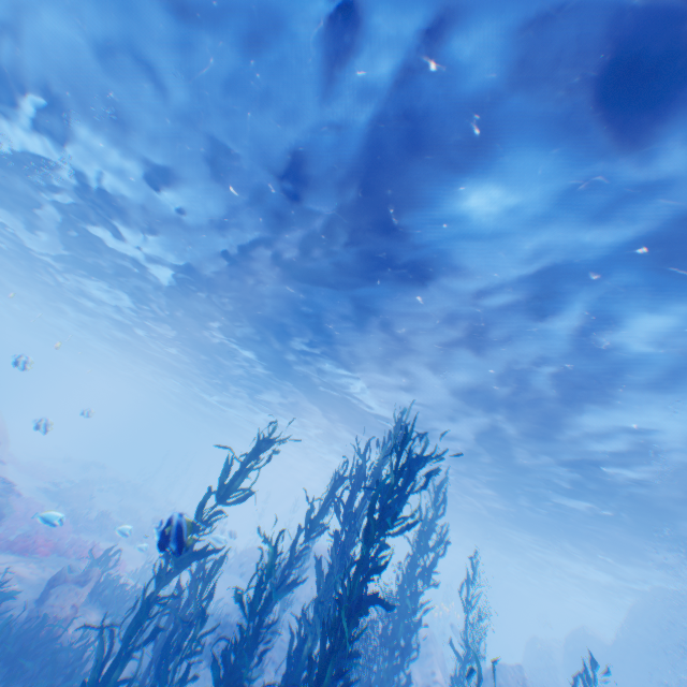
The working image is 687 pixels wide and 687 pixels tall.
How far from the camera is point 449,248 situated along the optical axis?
8.63m

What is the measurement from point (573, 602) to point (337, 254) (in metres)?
66.6

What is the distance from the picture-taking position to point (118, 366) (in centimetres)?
4612

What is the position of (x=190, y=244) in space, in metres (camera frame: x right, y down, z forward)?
(-6.02, -3.90, 13.51)

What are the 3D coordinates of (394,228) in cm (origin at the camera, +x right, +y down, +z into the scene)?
(131, -296, 882)

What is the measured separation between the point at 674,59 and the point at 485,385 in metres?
10.1

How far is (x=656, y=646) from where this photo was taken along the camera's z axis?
2308cm

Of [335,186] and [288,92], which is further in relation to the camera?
[335,186]

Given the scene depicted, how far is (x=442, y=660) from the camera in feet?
70.1

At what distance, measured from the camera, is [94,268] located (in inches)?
788

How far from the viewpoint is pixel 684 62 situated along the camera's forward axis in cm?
462

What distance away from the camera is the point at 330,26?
233 inches

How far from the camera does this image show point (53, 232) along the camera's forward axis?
59.7 ft

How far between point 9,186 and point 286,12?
17.6 m

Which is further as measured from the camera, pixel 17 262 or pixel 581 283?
pixel 17 262

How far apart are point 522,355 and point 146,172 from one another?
13.3m

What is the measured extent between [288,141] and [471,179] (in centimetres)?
428

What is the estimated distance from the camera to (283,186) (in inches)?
362

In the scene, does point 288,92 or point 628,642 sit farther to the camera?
point 628,642

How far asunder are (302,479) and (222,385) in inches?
1651

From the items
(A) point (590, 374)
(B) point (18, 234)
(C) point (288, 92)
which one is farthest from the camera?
(B) point (18, 234)

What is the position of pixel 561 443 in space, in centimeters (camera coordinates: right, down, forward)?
(906, 416, 1425)

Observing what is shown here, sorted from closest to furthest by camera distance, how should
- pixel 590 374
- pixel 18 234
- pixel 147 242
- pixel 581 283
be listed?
pixel 581 283 → pixel 590 374 → pixel 147 242 → pixel 18 234
